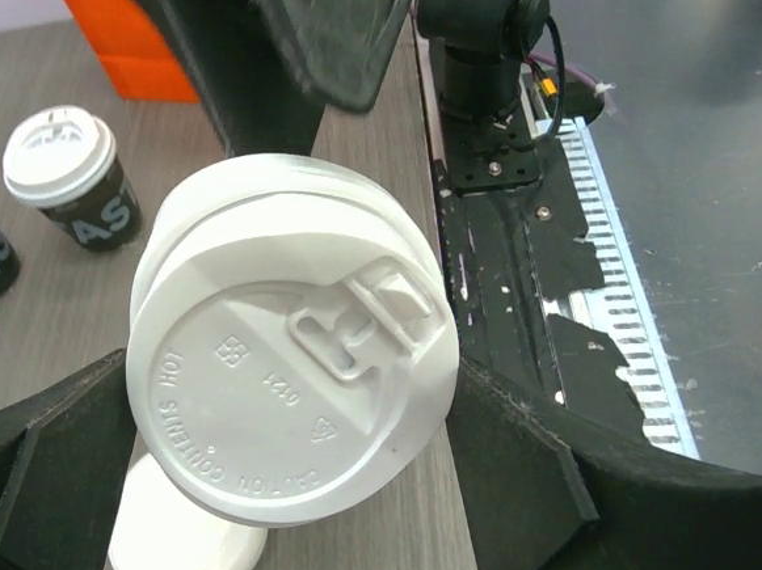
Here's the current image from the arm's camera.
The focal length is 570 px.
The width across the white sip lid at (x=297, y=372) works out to 7.3 centimetres.
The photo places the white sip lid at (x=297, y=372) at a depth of 12.3 centimetres.
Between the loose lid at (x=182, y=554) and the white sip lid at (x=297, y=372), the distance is 25.0 centimetres.
